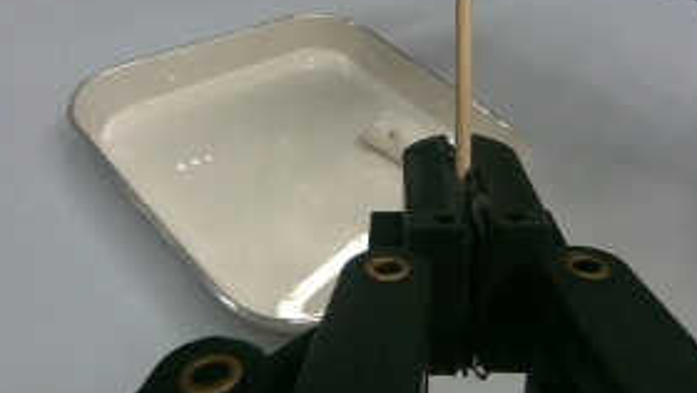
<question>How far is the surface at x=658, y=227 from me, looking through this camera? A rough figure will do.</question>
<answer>24 cm</answer>
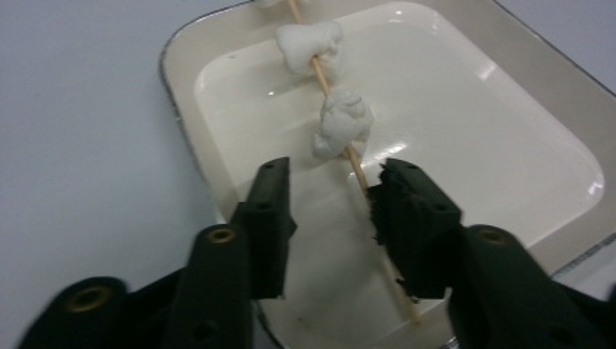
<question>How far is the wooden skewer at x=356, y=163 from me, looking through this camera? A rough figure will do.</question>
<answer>10 cm</answer>
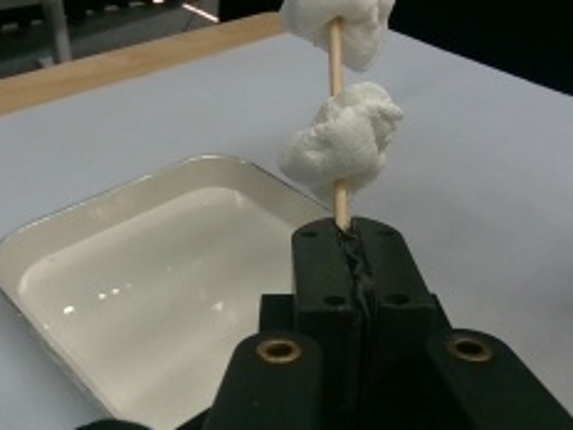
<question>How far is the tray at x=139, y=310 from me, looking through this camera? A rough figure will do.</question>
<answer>24 cm</answer>
